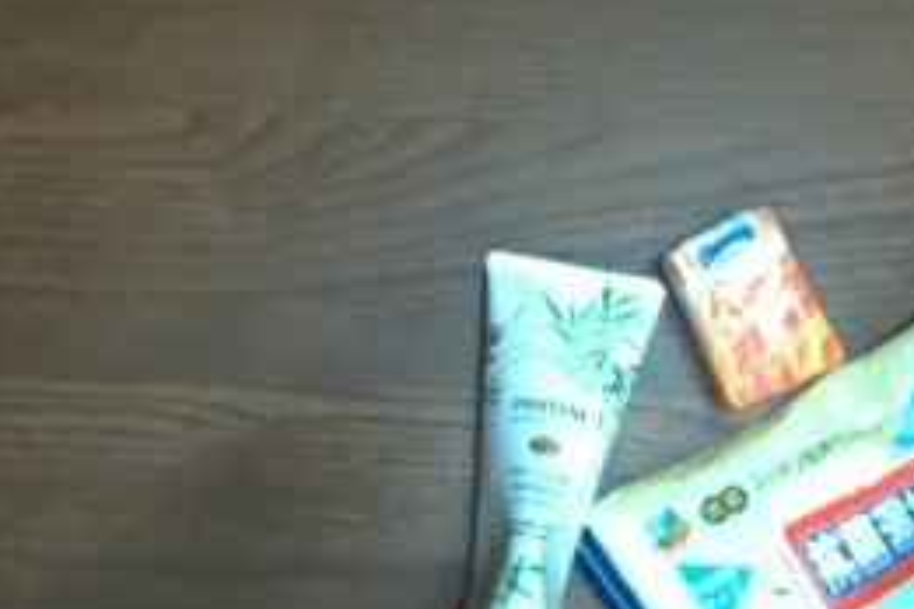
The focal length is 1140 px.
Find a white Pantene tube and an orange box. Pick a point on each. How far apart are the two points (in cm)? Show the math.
White Pantene tube: at (565, 313), depth ~ 48.1 cm
Orange box: at (737, 274), depth ~ 48.3 cm
Difference in the image plane ~ 7.5 cm
Depth difference = 48.3 - 48.1 = 0.2 cm
Distance = sqrt(difference in the image plane**2 + depth difference**2) = sqrt(7.5**2 + 0.2**2) = 7.5 cm
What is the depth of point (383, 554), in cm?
47.8
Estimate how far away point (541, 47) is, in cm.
52.4
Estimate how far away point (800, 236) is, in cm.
51.8
